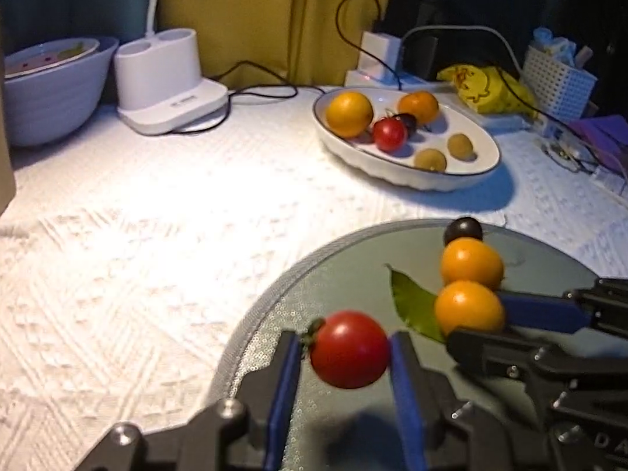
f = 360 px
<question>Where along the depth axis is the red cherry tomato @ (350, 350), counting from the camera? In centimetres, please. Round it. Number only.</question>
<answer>11</answer>
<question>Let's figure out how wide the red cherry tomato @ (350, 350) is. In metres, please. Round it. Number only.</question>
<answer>0.03</answer>
